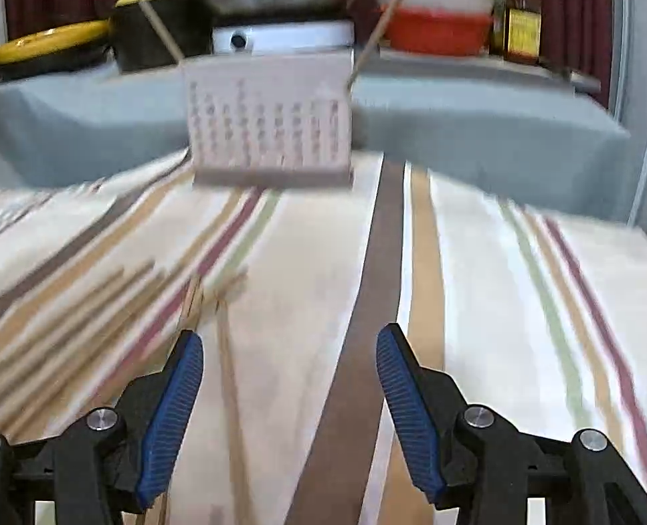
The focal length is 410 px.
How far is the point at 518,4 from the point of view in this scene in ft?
1.68

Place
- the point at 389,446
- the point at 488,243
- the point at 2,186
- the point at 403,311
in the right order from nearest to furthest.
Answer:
1. the point at 389,446
2. the point at 403,311
3. the point at 488,243
4. the point at 2,186

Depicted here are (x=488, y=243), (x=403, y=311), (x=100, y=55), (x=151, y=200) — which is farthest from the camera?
(x=100, y=55)

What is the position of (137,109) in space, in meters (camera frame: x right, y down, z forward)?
(-0.303, -0.250, 0.587)

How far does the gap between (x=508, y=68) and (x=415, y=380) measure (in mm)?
613

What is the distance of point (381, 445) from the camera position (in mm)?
189

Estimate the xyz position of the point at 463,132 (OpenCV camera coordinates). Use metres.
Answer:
(0.189, -0.170, 0.503)

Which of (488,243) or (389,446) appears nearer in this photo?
(389,446)

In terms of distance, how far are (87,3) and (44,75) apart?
1.723ft

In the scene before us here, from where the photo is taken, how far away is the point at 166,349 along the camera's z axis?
0.24 metres

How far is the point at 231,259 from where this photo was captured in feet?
1.10

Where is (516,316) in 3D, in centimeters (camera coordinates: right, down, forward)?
(13.8, 4.0, 26.6)

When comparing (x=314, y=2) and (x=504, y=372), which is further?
(x=314, y=2)

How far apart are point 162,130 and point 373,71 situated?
13.31 inches

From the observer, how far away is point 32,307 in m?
0.27

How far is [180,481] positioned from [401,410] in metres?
0.13

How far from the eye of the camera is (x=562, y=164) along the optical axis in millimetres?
486

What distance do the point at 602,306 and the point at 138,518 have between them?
33.6 centimetres

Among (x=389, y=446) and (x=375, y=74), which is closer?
(x=389, y=446)

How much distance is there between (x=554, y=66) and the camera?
55.1 cm

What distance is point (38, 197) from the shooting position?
463 mm

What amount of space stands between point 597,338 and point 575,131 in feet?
1.15

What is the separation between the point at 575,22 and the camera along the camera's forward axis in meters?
0.65
